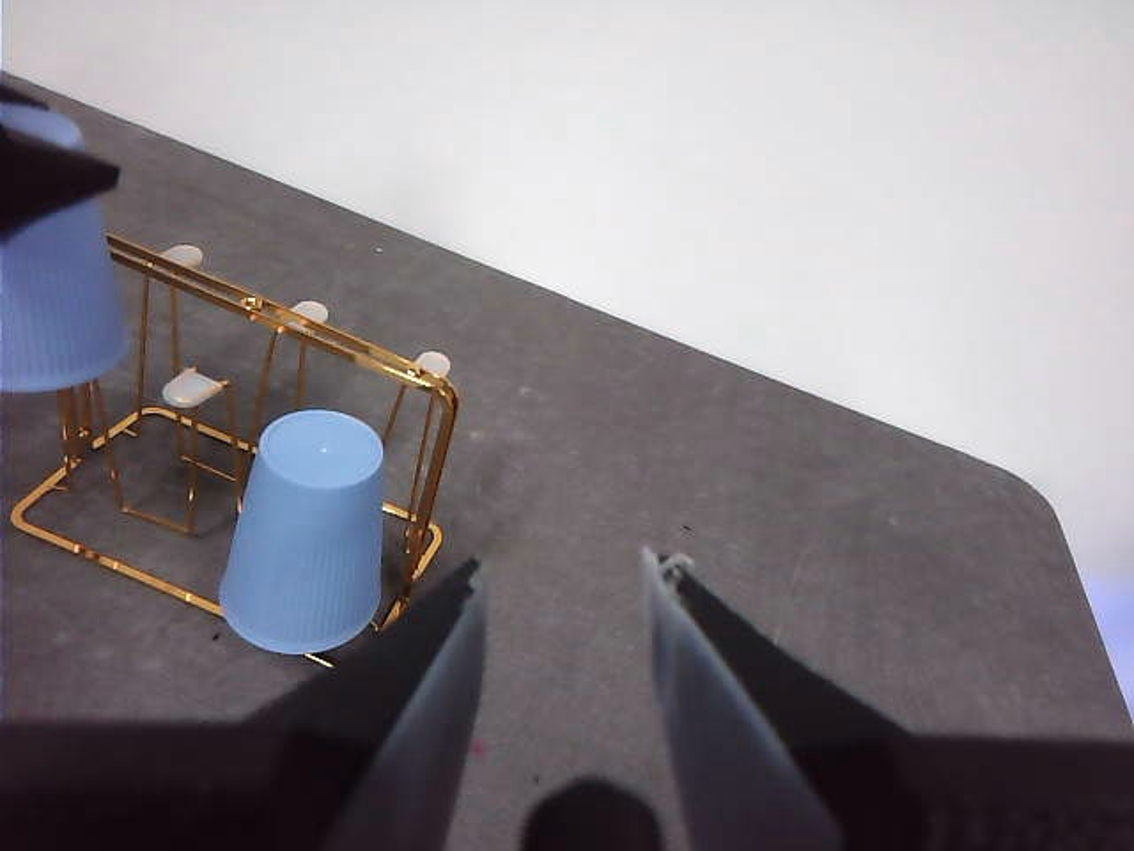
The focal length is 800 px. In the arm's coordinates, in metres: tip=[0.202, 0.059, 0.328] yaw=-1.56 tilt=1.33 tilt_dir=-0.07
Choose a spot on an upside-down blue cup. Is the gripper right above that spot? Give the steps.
Upside-down blue cup: at (54, 266)
Spot straight below the gripper: below the picture
Error right in the picture: about -0.154 m
Error up in the picture: about 0.142 m
Picture right, in the arm's axes = (cos(yaw), sin(yaw)) = (cos(-1.56), sin(-1.56)) = (0.011, -1.000)
Picture up, in the arm's axes = (-sin(yaw), cos(yaw)) = (1.000, 0.011)
Move = error right * picture right + error up * picture up = -0.154 * (0.011, -1.000) + 0.142 * (1.000, 0.011) = (0.140, 0.156) m
Target = tip + move = (0.202, 0.059) + (0.140, 0.156) = (0.342, 0.215) m
Distance to move = sqrt(0.140^2 + 0.156^2) = 0.210 m
Lined up (within 0.02 m)? 0.210 >= 0.02, so no
